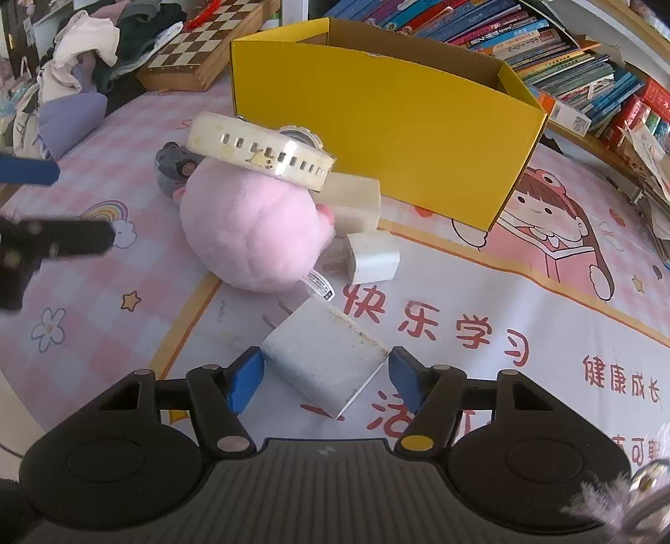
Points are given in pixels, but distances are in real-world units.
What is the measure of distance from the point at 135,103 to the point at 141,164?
227 mm

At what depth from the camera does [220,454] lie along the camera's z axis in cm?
5.1

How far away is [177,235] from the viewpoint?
217 mm

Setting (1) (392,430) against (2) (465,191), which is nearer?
(1) (392,430)

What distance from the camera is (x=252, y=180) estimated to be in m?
0.137

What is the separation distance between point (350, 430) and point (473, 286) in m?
0.132

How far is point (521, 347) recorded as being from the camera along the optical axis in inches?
7.05

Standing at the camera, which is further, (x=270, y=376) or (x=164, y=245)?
(x=164, y=245)

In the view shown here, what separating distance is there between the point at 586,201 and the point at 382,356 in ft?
1.326

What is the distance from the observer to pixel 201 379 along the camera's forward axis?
86mm

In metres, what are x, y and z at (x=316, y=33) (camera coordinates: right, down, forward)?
(-0.009, -0.294, 0.291)

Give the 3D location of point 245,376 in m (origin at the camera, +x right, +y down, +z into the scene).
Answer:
(-0.029, 0.036, 0.110)

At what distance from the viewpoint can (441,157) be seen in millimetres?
206

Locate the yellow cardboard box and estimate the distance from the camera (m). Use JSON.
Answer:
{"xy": [376, 125], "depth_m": 0.207}

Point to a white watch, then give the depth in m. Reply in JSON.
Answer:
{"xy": [259, 150], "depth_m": 0.131}

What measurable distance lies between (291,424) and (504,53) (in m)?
0.623

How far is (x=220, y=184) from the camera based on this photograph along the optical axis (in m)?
0.142

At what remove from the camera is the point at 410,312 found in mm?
191

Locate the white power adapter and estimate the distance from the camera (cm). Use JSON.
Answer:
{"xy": [325, 355], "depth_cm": 13.2}

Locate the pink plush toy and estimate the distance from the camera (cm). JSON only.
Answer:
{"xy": [252, 234], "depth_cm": 14.0}

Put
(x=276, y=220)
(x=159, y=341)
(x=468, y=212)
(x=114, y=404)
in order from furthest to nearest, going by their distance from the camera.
(x=468, y=212) → (x=159, y=341) → (x=276, y=220) → (x=114, y=404)

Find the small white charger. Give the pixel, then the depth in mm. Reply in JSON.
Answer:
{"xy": [373, 259], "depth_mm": 182}
